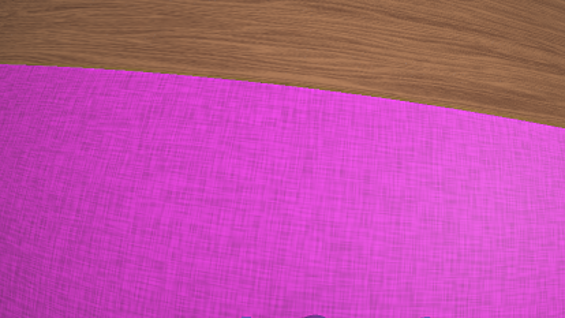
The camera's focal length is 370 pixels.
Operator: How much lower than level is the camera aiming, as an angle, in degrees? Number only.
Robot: 70
